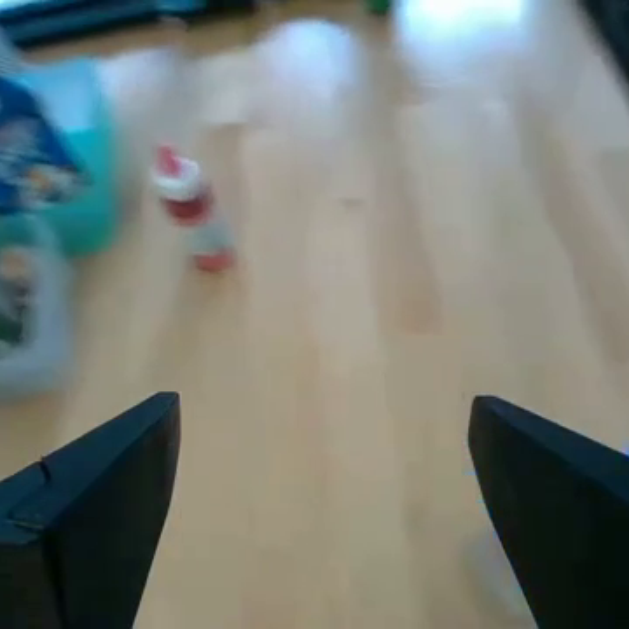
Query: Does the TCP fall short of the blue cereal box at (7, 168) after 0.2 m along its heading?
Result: Yes
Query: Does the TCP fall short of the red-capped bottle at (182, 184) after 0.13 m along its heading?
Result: Yes
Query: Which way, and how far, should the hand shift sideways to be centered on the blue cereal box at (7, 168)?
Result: 21.3 cm to the left
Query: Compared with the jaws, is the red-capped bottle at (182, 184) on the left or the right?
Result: Left
